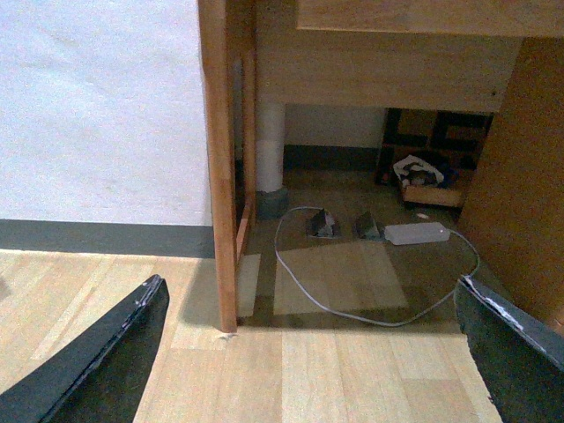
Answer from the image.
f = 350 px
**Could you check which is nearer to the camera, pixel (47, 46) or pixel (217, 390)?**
Pixel (217, 390) is nearer the lens.

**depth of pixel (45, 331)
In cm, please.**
76.2 centimeters, roughly.

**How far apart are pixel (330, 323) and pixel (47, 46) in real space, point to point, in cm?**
Estimated: 86.1 centimeters.

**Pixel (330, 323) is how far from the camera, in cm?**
About 78.7 centimeters.

